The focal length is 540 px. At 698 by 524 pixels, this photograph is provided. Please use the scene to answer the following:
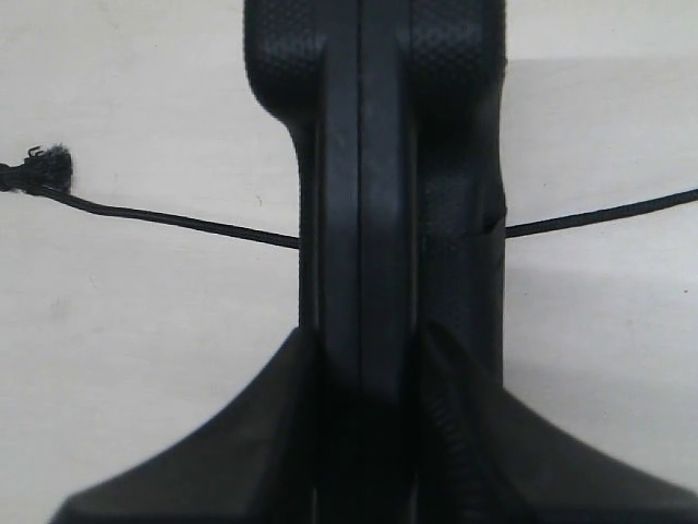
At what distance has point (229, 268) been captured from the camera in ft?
1.17

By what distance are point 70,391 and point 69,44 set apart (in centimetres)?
25.4

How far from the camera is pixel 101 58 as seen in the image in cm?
39.4

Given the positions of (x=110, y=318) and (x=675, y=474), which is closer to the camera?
(x=675, y=474)

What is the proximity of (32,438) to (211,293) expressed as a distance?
17.7cm

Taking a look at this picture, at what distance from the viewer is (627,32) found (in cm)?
29.9

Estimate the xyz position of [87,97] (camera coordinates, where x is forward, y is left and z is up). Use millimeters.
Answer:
(396, 190, 104)

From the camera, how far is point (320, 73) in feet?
0.39

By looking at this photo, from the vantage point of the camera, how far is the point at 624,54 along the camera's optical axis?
0.980 ft

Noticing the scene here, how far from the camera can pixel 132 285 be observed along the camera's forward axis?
14.80 inches

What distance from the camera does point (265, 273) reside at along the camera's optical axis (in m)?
0.35

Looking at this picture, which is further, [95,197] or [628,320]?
[95,197]

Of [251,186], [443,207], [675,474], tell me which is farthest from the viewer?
[251,186]

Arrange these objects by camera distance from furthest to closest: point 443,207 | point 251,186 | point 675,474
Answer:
point 251,186 → point 675,474 → point 443,207

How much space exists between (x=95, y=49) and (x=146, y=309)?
0.19 metres

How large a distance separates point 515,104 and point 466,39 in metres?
0.21

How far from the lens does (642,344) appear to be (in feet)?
0.94

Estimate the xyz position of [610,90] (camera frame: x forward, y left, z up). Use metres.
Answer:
(0.299, -0.145, 0.083)

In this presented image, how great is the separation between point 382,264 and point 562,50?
0.836 ft

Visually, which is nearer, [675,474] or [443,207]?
[443,207]

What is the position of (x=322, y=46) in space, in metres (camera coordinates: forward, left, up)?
(0.117, 0.005, 0.042)

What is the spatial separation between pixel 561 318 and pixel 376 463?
0.726ft

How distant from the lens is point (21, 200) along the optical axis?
407 millimetres
